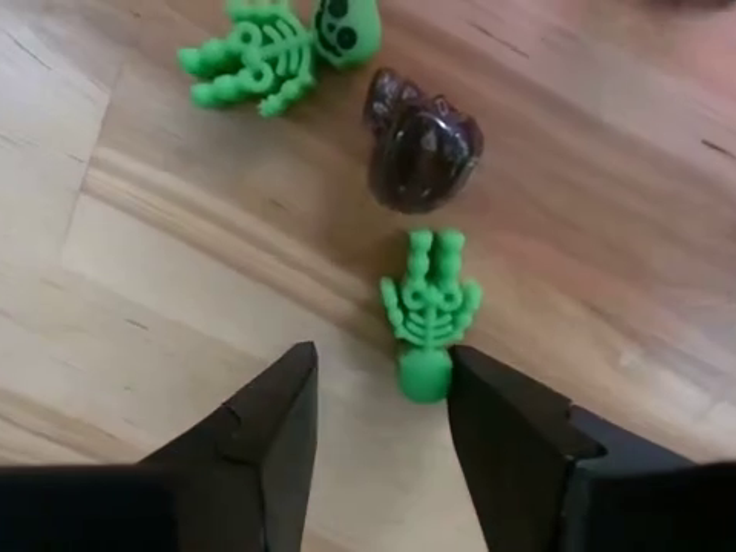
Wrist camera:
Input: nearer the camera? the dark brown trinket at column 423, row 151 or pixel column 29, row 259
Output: dark brown trinket at column 423, row 151
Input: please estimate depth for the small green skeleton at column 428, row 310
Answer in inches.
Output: 3.7
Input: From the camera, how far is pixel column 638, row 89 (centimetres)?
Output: 9.0
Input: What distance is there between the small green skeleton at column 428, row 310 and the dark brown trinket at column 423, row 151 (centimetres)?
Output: 3.0
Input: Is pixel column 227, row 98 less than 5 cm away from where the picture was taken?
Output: no
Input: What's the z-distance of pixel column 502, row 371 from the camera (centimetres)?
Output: 8.8
